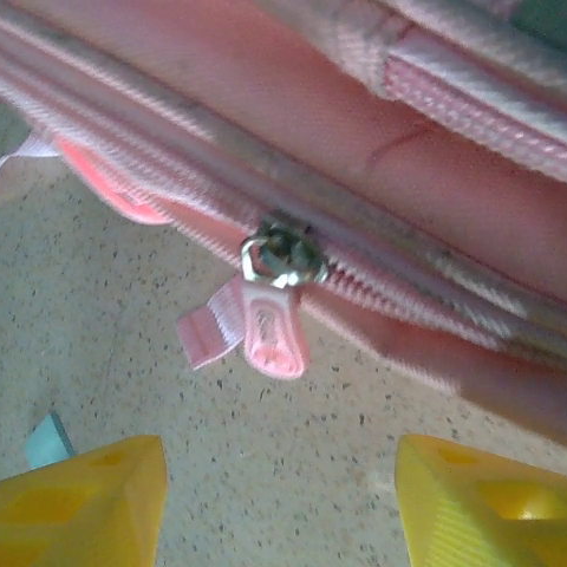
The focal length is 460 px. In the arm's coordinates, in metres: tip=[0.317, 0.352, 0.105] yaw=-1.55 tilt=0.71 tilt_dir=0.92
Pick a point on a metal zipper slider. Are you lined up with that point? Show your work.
Metal zipper slider: pixel (277, 258)
Going straight down, the gripper lands at: (420, 374)
Error right in the picture ≈ 0.008 m, ignoring height (the point only appears left of the landing spot because of the viewpoint)
Error up in the picture ≈ 0.040 m
Picture right, in the arm's axes = (cos(yaw), sin(yaw)) = (cos(-1.55), sin(-1.55)) = (0.021, -1.000)
Picture up, in the arm's axes = (-sin(yaw), cos(yaw)) = (1.000, 0.021)
Move = error right · picture right + error up · picture up = 0.008 · (0.021, -1.000) + 0.040 · (1.000, 0.021) = (0.040, -0.007) m
Goal = tip + move = (0.317, 0.352) + (0.040, -0.007) = (0.357, 0.345) m
Length of the move = √(0.040² + (-0.007)²) = 0.041 m
Lined up (within 0.02 m)? 0.041 ≥ 0.02, so no
